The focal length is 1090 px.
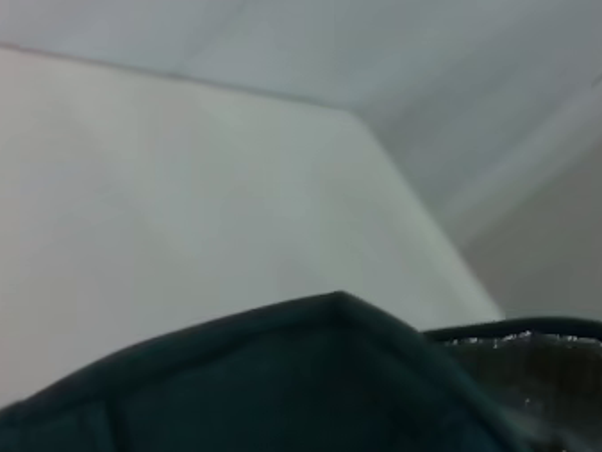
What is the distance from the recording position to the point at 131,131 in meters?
0.604

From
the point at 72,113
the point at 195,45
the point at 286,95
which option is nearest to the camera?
the point at 72,113

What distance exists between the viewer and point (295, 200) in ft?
2.334

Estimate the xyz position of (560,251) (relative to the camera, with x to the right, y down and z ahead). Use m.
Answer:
(0.415, 0.040, 1.727)

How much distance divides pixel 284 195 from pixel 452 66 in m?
0.322

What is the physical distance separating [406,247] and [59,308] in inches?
15.58

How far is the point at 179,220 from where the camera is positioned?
58.0cm

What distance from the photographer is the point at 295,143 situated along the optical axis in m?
0.775

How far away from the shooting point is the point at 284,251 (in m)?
0.653

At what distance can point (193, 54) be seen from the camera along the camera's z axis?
0.671 meters

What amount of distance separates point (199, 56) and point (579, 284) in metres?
1.172

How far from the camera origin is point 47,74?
1.881 feet

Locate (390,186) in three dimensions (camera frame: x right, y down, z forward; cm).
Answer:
(7.2, -3.2, 87.0)

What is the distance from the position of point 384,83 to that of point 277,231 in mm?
283

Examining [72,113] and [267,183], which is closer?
[72,113]

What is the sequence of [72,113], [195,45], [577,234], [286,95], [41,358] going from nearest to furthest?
[41,358] < [72,113] < [195,45] < [286,95] < [577,234]

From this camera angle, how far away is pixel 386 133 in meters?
1.024

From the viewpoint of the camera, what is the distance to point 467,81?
3.365 feet

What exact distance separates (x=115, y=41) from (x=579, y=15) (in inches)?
22.90

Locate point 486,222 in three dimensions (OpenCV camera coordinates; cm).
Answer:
(29.5, -0.6, 171.7)

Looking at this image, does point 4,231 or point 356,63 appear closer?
point 4,231

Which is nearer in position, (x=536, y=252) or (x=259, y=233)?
(x=259, y=233)

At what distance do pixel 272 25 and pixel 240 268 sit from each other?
0.182m
